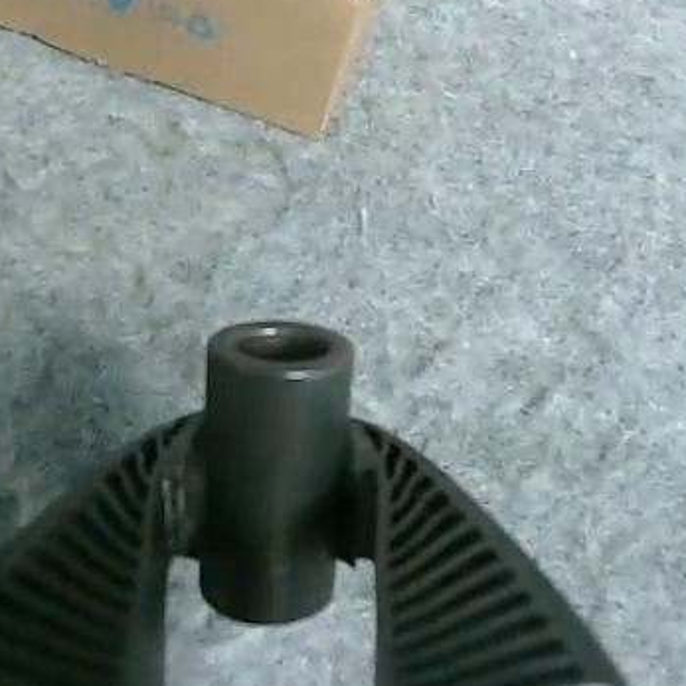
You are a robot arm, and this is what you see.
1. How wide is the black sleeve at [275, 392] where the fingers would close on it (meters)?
0.018 m
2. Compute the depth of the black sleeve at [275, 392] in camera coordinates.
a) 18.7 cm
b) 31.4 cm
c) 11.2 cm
c
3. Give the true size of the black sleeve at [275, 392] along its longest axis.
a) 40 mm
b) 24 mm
a
